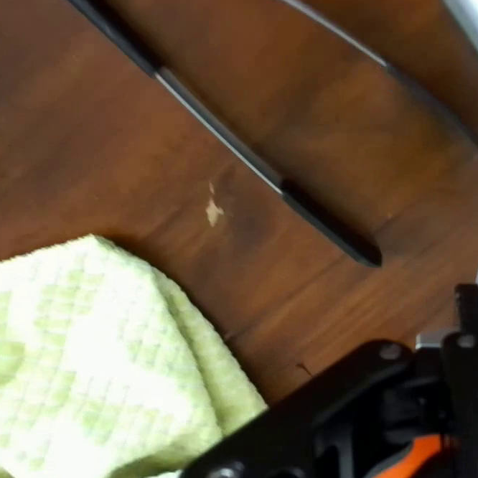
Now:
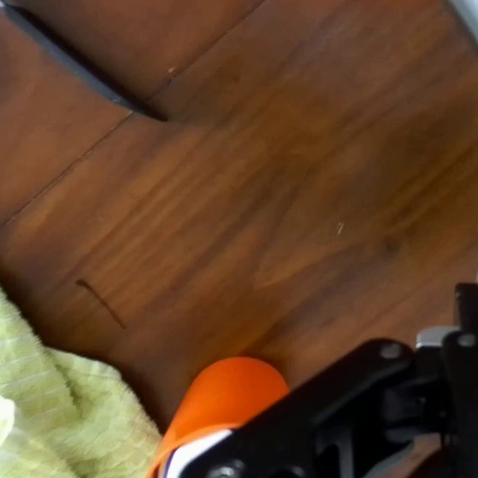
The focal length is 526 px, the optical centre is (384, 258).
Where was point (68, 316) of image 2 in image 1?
[286, 387]
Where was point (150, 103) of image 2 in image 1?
[369, 240]
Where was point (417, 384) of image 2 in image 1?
on the gripper
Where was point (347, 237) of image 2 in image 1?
out of view
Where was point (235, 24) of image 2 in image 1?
[445, 179]
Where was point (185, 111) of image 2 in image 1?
[395, 245]
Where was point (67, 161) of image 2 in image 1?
[301, 283]
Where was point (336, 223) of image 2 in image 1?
out of view
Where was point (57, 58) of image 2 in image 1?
[304, 211]
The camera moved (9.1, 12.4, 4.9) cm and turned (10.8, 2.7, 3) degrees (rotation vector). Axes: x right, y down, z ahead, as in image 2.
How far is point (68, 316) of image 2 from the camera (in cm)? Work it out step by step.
In image 1: (286, 387)
Lens distortion: small
Corrected for the turn = (286, 387) rotated by (-10.8, -2.7, -3) degrees = (262, 507)
Parallax in x = 262 − 68 = 194 px
Pixels from centre = 262 − 384 = -122 px
Depth = (focal length × move right − pixels from centre × move ahead) ÷ parallax = (526 × 9.1 − (-122) × 4.9) ÷ 194 = (4786.6 − (-597.8)) ÷ 194 = 5384.4 ÷ 194 = 27.8 cm
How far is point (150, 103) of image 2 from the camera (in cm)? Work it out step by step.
In image 1: (369, 240)
Lens distortion: small
Corrected for the turn = (369, 240) rotated by (-10.8, -2.7, -3) degrees = (345, 341)
Parallax in y = 341 − 103 = 238 px
Pixels from centre = 341 − 258 = 83 px
Depth = (focal length × move down − pixels from centre × move ahead) ÷ parallax = (526 × 12.4 − 83 × 4.9) ÷ 238 = (6522.4 − 406.7) ÷ 238 = 6115.7 ÷ 238 = 25.7 cm
